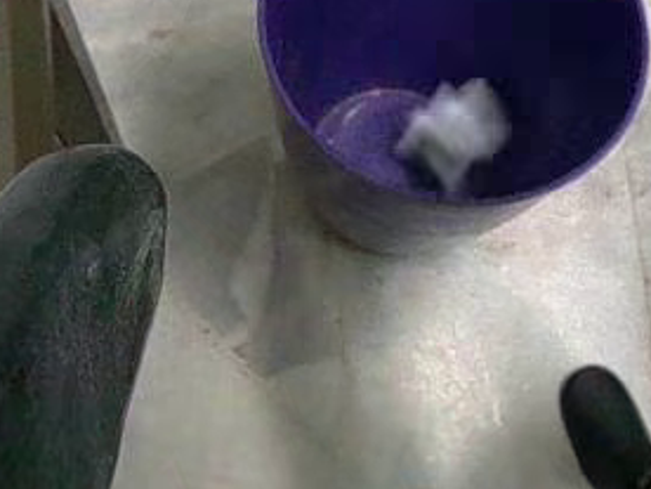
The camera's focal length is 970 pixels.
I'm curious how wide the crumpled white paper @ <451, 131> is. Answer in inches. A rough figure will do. 3
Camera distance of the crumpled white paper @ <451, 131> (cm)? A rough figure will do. 85
